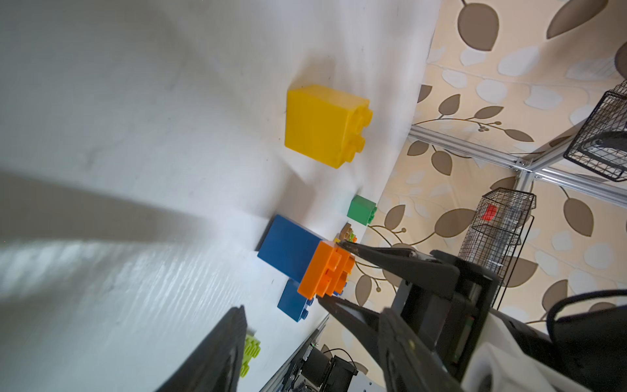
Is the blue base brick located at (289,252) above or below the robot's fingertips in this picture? Above.
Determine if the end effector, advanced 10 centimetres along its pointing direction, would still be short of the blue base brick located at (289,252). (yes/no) No.
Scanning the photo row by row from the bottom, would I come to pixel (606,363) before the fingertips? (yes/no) Yes.
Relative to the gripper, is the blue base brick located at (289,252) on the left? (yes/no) Yes.
